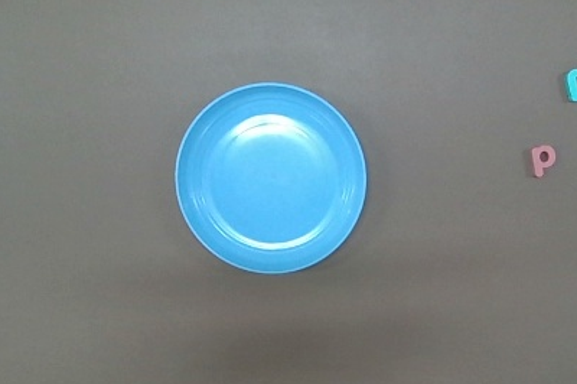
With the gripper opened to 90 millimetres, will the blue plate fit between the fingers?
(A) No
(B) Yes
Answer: (A) No
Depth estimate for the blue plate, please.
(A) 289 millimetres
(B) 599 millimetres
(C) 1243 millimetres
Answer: (B) 599 millimetres
